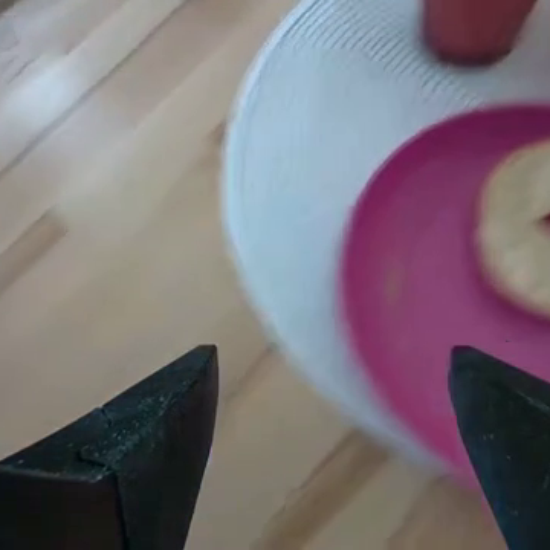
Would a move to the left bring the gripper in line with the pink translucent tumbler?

No.

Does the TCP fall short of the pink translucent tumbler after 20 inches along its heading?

No.

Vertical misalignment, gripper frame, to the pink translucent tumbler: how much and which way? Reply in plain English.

The pink translucent tumbler is 3.7 inches up.

